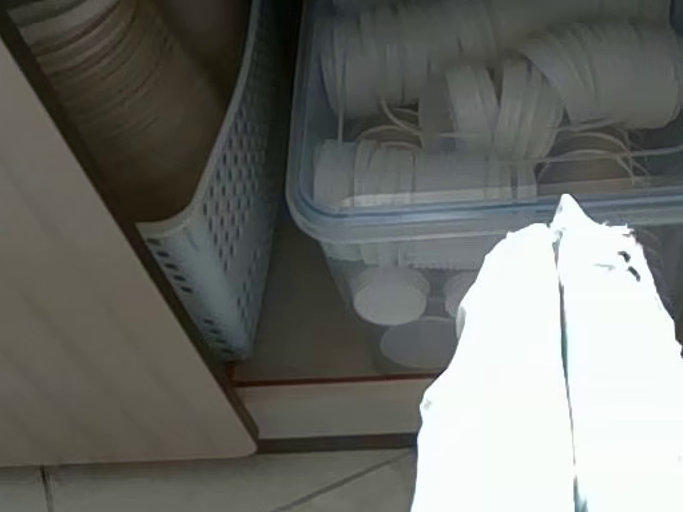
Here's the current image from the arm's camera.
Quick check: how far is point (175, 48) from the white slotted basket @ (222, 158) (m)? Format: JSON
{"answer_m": 0.084}

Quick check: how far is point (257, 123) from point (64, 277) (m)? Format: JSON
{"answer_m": 0.243}

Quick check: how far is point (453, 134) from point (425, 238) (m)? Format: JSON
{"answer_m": 0.086}

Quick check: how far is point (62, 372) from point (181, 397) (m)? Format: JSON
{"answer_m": 0.086}

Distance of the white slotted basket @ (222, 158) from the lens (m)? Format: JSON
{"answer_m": 0.665}

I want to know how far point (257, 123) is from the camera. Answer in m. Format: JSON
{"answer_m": 0.734}

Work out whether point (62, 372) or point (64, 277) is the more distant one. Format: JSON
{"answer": "point (62, 372)"}

